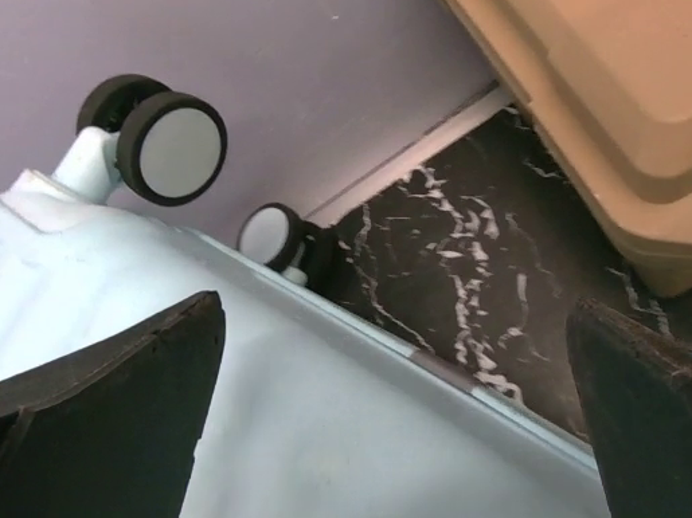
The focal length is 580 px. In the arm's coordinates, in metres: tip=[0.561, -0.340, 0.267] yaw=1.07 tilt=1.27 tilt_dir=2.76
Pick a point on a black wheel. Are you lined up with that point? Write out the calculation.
Black wheel: pixel (122, 91)
Spot straight below the gripper: (534, 397)
Gap right in the picture ≈ -0.154 m
Gap up in the picture ≈ 0.128 m
Picture right, in the arm's axes = (cos(yaw), sin(yaw)) = (cos(1.07), sin(1.07)) = (0.480, 0.877)
Picture up, in the arm's axes = (-sin(yaw), cos(yaw)) = (-0.877, 0.480)
Move = gap right × picture right + gap up × picture up = -0.154 × (0.480, 0.877) + 0.128 × (-0.877, 0.480) = (-0.186, -0.074) m
Goal = tip + move = (0.561, -0.340) + (-0.186, -0.074) = (0.375, -0.414) m
Distance to move = √((-0.186)² + (-0.074)²) = 0.200 m
Lined up (within 0.02 m)? 0.200 ≥ 0.02, so no
